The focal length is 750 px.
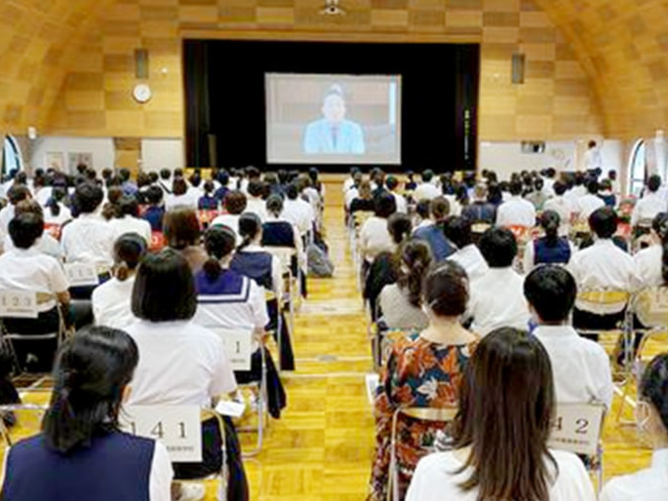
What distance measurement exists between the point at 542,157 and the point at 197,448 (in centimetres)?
1814

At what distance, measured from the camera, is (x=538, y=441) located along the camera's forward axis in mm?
1721

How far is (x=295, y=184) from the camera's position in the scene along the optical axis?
10.1 metres

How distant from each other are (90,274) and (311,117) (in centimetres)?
1409

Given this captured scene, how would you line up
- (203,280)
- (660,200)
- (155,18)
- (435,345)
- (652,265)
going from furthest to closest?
(155,18)
(660,200)
(652,265)
(203,280)
(435,345)

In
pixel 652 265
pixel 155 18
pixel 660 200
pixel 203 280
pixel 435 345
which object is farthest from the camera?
pixel 155 18

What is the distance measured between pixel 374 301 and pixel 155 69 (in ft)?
48.3

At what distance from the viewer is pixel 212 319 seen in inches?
165

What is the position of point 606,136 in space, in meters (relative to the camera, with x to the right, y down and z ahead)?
(7.11, -2.97, 19.57)

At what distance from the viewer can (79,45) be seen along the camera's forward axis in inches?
726

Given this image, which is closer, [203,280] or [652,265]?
[203,280]

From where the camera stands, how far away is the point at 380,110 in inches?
768

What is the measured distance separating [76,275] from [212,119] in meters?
13.9

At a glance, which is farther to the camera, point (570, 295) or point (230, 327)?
point (230, 327)

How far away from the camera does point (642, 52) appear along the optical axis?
1585cm

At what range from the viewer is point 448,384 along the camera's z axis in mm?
2905

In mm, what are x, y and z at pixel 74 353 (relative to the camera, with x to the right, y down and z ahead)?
(-653, 259, 1883)

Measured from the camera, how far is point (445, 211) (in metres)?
6.88

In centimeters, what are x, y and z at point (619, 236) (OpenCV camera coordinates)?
(306, -15, 803)

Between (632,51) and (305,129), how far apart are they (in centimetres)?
799

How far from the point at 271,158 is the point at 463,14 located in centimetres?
609

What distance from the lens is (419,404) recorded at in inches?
115

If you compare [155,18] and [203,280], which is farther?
[155,18]
